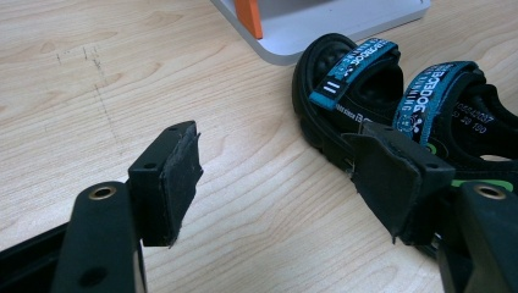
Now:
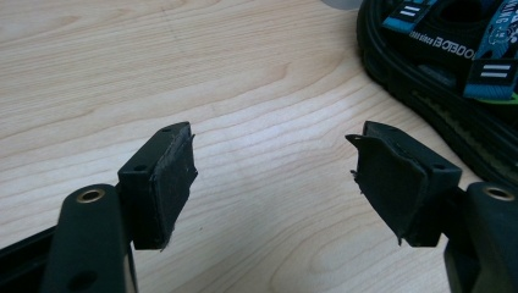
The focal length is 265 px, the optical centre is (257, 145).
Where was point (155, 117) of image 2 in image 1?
hidden
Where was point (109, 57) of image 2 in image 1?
[36, 153]
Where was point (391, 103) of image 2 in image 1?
[329, 169]
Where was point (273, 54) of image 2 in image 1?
[210, 127]
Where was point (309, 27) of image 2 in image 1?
[248, 90]
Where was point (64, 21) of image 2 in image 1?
out of view
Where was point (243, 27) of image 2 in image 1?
[180, 99]
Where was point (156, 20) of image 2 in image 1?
[89, 101]
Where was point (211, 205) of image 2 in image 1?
out of view
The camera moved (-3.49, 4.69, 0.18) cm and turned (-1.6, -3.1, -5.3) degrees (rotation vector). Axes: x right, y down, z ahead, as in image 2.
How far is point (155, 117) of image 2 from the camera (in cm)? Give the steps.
Same point in image 1: hidden, so can't triangulate
Estimated depth ≈ 15.9 cm
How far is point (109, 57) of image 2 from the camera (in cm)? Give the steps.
Same point in image 1: (36, 153)
Lens distortion: small
Without the rotation = (36, 153) rotated by (1.6, 3.1, 5.3) degrees = (60, 126)
Shift in y = 126 − 57 = 69 px
Pixels from centre = 126 − 145 = -19 px
Depth = (focal length × move down − pixels from centre × move ahead) / shift = (265 × 4.69 − (-19) × 0.18) / 69 = (1242.85 − (-3.42)) / 69 = 1246.27 / 69 = 18.1 cm
